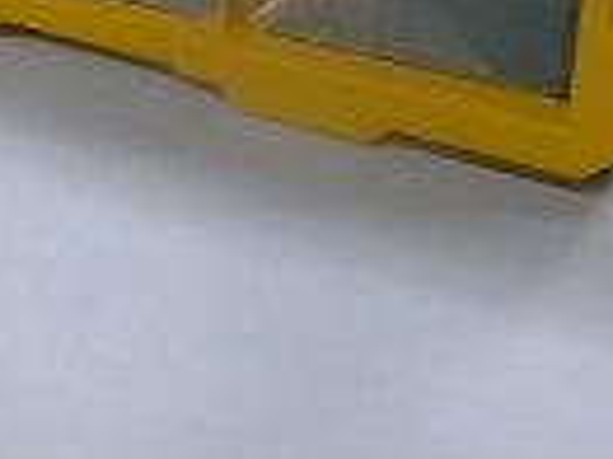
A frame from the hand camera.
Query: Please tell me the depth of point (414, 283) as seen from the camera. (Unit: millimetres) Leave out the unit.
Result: 278
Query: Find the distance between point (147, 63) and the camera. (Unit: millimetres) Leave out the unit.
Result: 381
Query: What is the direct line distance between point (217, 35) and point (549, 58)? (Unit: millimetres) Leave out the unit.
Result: 112
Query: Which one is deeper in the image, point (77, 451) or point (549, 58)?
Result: point (549, 58)
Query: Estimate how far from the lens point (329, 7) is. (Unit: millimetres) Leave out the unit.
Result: 327
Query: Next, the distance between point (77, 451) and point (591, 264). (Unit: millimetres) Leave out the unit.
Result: 145
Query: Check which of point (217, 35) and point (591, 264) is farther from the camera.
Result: point (217, 35)
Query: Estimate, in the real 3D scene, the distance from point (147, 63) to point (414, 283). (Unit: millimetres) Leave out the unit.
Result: 157
